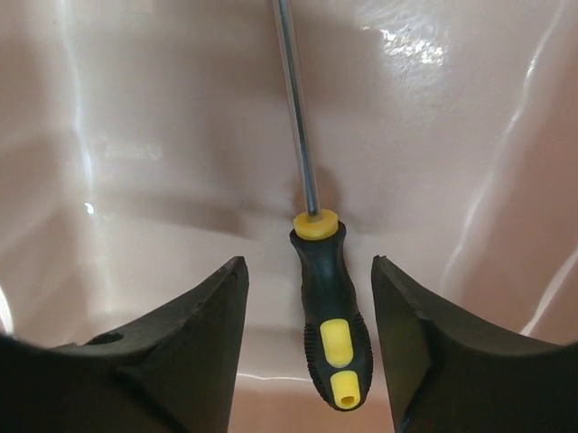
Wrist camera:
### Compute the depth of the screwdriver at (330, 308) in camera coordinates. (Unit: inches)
5.6

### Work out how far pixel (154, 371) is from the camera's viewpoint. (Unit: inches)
2.5

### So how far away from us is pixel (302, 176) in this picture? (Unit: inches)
5.5

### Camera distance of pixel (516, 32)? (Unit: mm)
118

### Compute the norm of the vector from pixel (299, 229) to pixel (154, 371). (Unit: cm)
8.1

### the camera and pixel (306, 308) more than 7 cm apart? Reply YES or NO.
YES.

